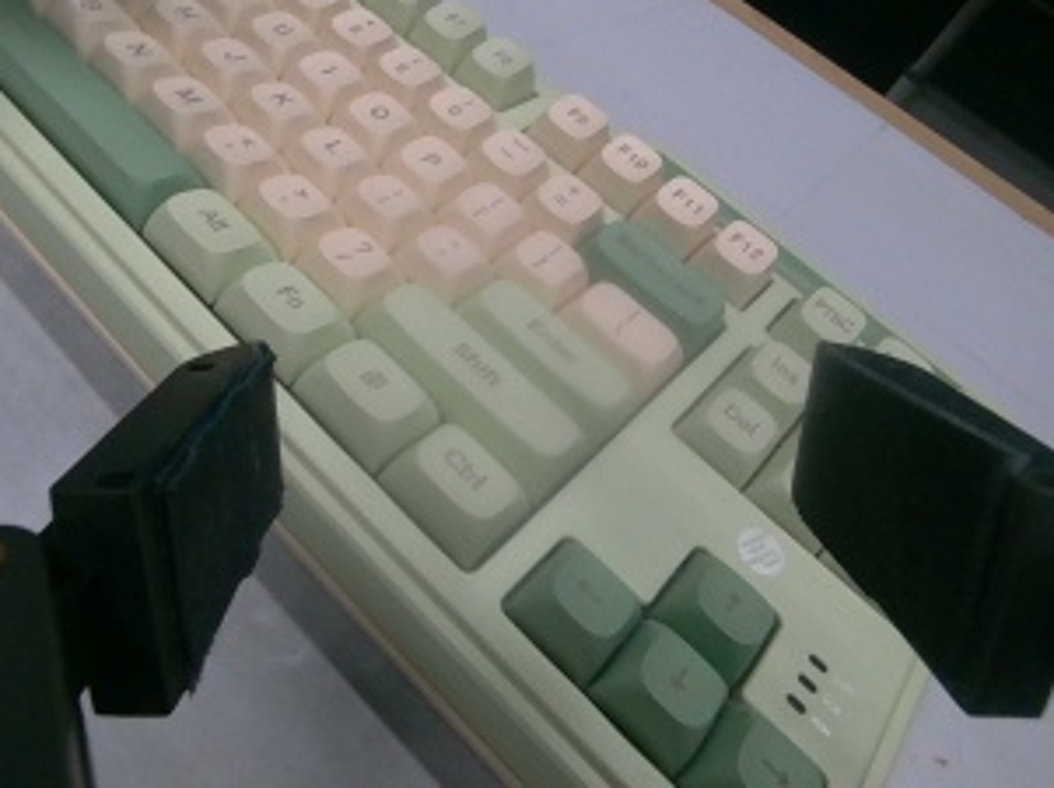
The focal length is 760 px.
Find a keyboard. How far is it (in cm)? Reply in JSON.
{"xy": [295, 166], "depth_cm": 17.3}
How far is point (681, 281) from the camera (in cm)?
17.8
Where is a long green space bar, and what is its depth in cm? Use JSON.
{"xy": [127, 159], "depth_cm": 15.4}
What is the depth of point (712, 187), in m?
0.221
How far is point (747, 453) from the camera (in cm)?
15.6
